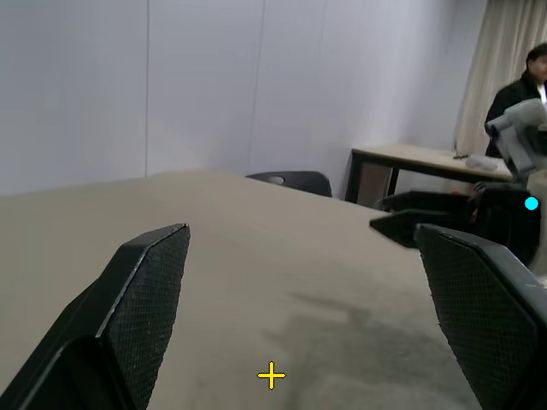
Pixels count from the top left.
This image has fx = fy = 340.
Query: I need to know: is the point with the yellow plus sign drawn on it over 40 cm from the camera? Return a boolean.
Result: false
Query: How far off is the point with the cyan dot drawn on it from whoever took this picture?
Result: 21.6 cm
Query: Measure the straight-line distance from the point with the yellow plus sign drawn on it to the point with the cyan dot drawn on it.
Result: 20.3 cm
